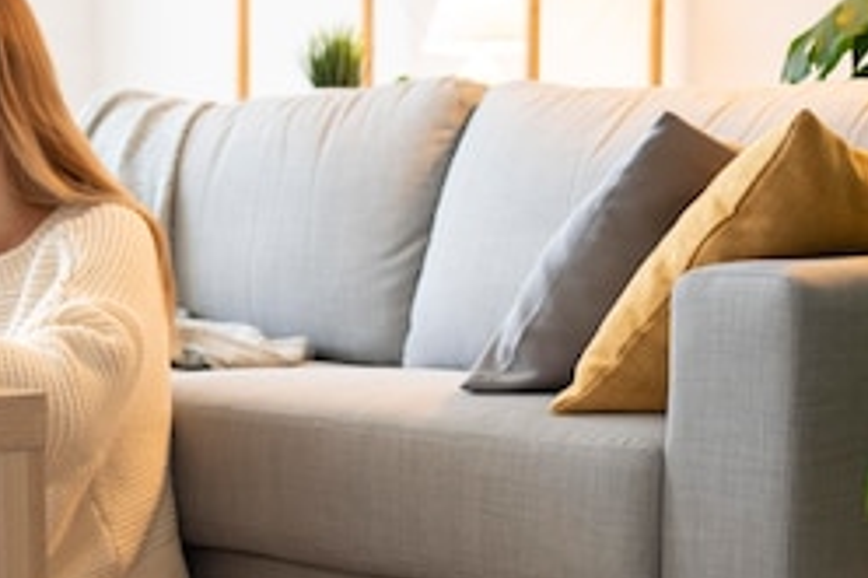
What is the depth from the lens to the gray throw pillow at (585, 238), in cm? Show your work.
Edge pixels: (692, 124), (495, 393)
Physical size across the view ≈ 36.2 cm
Size in pixels = sqrt((692 - 495)^2 + (393 - 124)^2) = 333 px
Focal length ≈ 2240 px
Distance from the camera = focal length * physical size / size in pixels = 2240 * 36.2 / 333 = 243.5 cm
